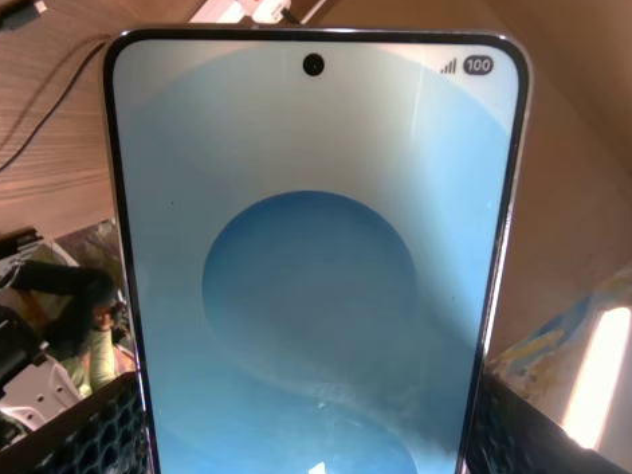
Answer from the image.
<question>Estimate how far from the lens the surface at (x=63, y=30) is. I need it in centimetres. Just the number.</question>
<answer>33.8</answer>
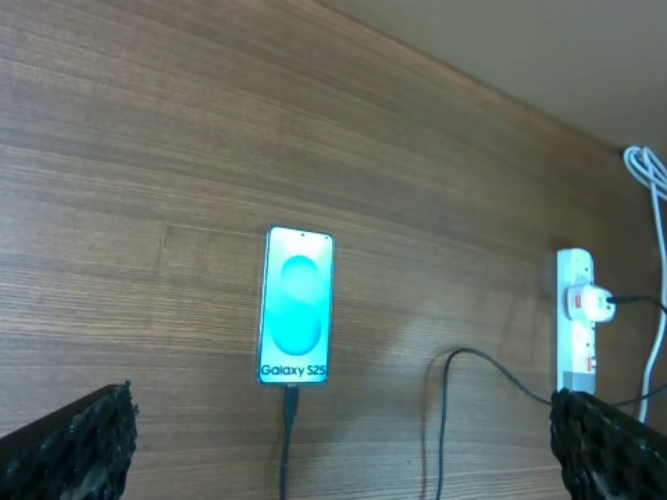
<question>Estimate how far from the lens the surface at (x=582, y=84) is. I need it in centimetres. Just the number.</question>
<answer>61.2</answer>
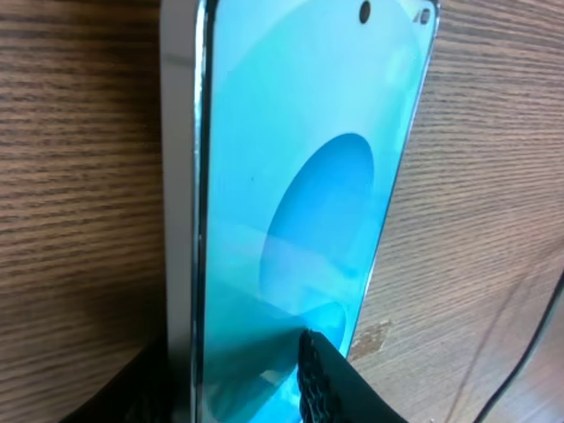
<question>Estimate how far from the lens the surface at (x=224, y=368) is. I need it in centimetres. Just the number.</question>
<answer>8.6</answer>
